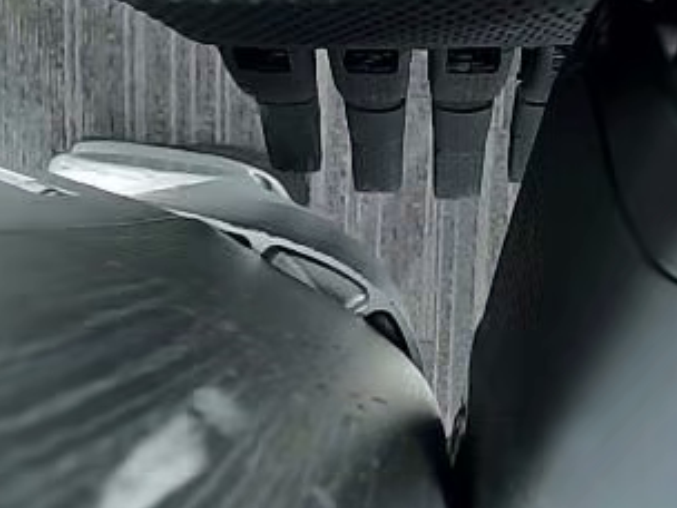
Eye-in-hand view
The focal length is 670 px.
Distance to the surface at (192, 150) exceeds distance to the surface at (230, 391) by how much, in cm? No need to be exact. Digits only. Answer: 50
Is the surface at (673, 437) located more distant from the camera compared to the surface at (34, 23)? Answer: nope
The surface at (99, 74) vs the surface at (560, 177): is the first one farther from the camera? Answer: yep
